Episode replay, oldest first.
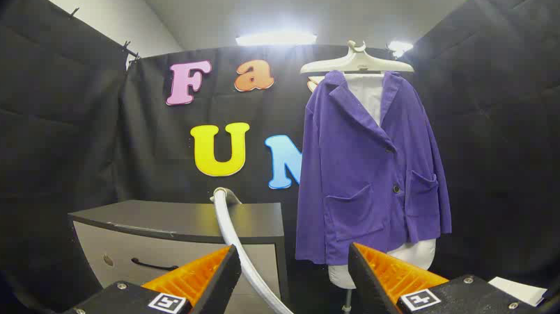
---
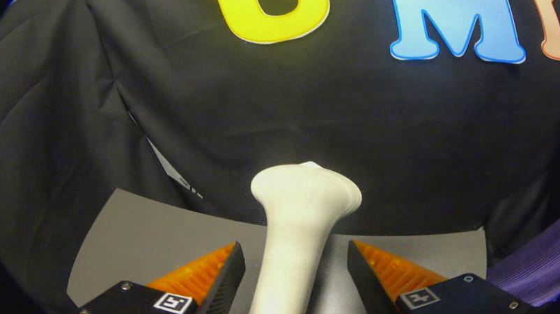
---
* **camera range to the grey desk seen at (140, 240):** 25.9 cm.
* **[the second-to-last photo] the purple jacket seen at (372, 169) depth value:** 57.6 cm.
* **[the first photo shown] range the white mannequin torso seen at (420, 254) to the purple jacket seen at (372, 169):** 32.1 cm.
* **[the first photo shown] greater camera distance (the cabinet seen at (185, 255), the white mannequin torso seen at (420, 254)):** The white mannequin torso.
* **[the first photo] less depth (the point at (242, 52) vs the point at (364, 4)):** The point at (242, 52).
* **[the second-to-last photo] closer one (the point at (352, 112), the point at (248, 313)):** The point at (248, 313).
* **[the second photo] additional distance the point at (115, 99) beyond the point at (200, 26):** 14.9 cm.
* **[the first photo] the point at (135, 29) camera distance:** 149.7 cm.
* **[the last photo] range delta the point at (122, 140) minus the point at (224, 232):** 46.4 cm.
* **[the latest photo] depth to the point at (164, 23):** 49.1 cm.
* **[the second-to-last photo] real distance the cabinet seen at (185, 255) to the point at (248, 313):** 19.8 cm.
